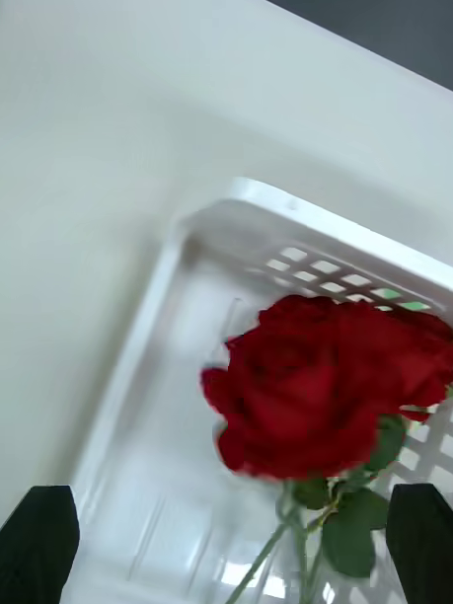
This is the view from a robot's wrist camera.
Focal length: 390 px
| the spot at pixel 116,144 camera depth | 32.6 centimeters. |
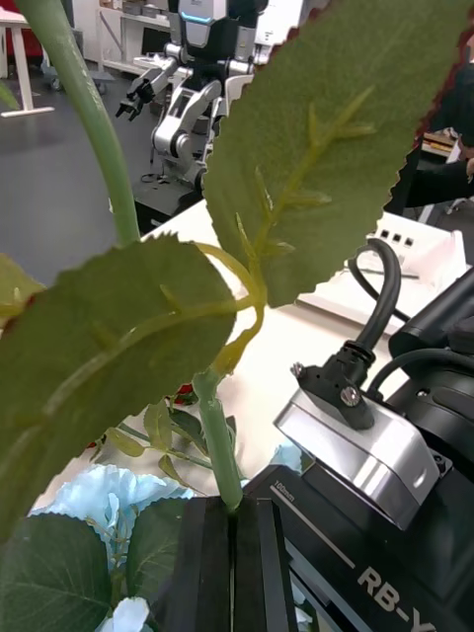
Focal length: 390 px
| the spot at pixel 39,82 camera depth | 453.7 centimeters. |
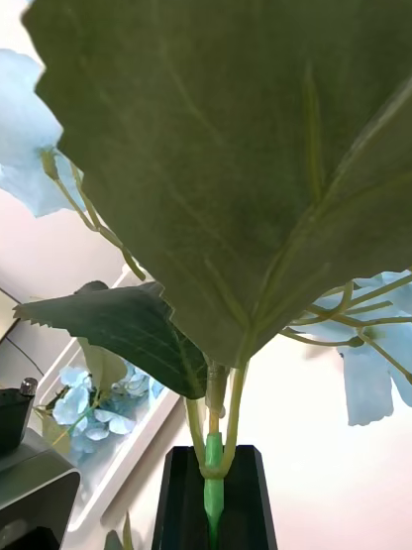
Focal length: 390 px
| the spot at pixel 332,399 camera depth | 38.2 centimeters. |
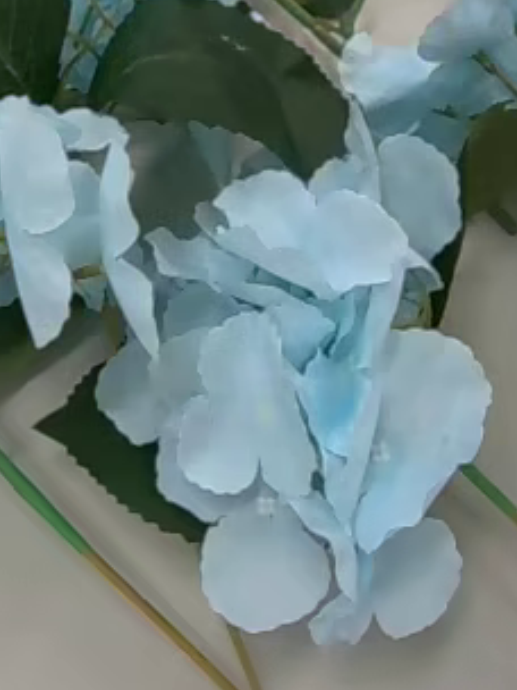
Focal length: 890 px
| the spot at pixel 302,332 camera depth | 25.2 centimeters. |
